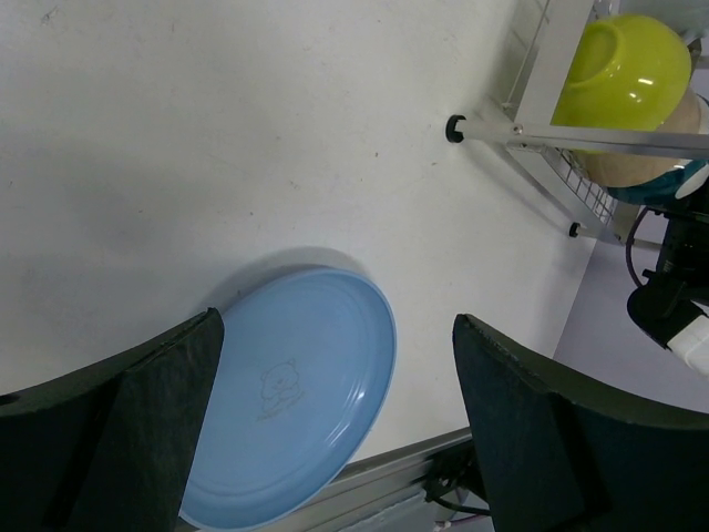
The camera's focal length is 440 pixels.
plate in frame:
Yes
